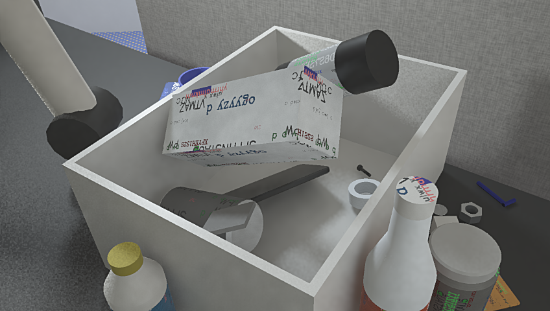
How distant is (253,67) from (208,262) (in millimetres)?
375

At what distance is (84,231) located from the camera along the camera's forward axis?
63.5cm

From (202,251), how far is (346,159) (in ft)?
1.231

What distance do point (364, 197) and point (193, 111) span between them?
0.252 metres

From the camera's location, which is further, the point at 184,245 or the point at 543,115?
the point at 543,115

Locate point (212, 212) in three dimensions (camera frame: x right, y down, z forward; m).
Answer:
(-0.070, 0.063, 0.517)

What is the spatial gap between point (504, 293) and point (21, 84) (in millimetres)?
956

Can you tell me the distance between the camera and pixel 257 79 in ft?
1.582

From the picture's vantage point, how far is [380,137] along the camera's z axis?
0.727m

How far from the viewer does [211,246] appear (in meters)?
0.393

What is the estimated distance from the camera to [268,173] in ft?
2.328

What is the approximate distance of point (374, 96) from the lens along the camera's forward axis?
0.691 metres

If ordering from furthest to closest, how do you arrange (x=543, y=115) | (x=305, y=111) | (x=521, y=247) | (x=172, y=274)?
(x=543, y=115) → (x=521, y=247) → (x=172, y=274) → (x=305, y=111)

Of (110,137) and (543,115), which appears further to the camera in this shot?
(543,115)

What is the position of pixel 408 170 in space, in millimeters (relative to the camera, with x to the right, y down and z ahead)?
(141, 15, 488)

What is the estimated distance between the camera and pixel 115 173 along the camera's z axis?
1.755 feet

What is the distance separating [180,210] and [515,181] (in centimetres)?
81.3

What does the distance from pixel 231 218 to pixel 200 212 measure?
0.224 ft

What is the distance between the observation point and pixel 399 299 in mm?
378

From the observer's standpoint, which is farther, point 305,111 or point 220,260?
point 305,111

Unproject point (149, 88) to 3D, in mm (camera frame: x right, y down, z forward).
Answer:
(-253, -135, 933)

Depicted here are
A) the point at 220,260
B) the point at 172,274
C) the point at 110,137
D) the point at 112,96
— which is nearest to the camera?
the point at 220,260

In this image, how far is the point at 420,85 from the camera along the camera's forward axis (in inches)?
25.13
